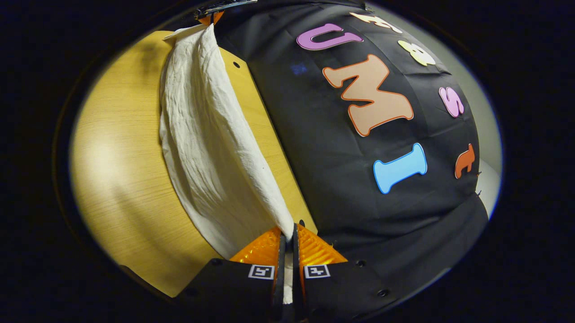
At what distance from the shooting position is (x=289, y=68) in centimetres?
53.7

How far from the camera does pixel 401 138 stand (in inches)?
17.72

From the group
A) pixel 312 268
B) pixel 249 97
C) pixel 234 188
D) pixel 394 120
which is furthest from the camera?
pixel 249 97

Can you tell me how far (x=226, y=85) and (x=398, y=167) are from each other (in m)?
0.654

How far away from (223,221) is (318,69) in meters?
0.696

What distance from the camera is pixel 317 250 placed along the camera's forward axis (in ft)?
0.286

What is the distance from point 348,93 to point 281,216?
59.5cm

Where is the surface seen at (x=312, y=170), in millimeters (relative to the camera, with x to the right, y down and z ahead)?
(109, 27, 629)

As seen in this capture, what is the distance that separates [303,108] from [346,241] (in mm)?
760

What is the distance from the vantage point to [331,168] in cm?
59.5

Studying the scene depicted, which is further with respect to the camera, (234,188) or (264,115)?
(264,115)

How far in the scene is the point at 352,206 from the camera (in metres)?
0.583

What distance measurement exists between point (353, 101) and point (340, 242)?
2.479 ft

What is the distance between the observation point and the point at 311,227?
25.38 inches

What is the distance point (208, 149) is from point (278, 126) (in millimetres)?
540

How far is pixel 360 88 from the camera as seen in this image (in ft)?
1.497

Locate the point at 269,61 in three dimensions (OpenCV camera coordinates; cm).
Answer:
(-9.7, -60.3, 55.2)

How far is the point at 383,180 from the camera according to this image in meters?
0.522

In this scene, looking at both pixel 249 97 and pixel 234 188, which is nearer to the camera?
pixel 234 188

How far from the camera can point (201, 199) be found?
0.551 ft

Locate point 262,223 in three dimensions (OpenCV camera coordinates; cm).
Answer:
(-2.9, 7.4, 14.7)

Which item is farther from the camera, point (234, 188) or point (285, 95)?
point (285, 95)

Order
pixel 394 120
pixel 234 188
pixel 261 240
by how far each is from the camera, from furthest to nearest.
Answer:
pixel 394 120
pixel 234 188
pixel 261 240
